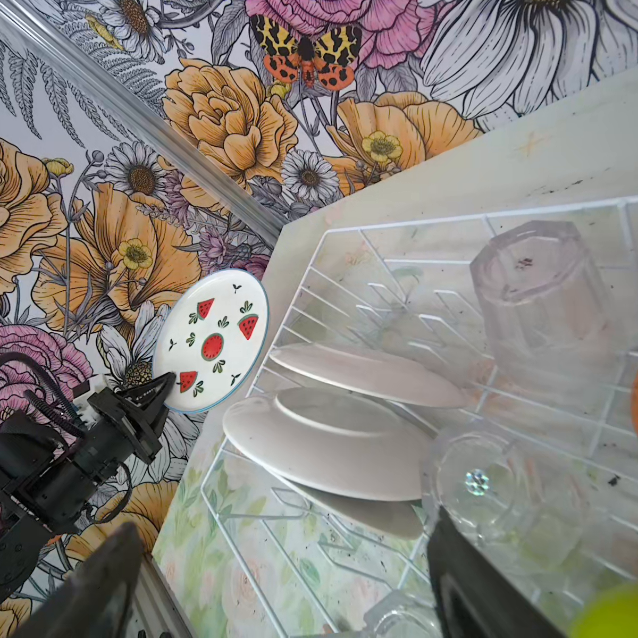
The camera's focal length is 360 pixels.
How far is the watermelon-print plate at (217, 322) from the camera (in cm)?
47.8
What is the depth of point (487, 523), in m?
0.19
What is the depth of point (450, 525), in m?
0.09
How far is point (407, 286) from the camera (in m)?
0.46
